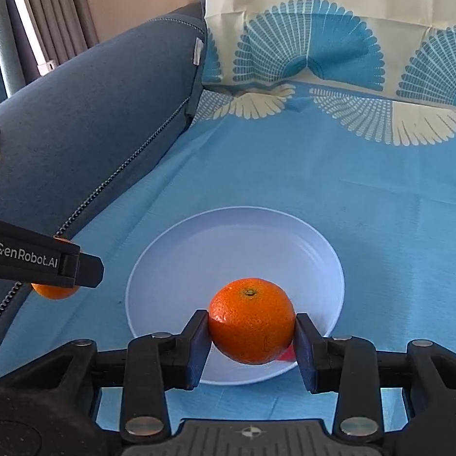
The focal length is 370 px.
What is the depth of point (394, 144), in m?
0.481
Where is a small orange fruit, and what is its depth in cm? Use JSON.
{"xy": [252, 313], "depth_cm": 12.7}
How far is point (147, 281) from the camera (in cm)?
33.9
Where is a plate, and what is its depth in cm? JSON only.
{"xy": [214, 248], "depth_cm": 37.1}
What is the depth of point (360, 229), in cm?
38.4
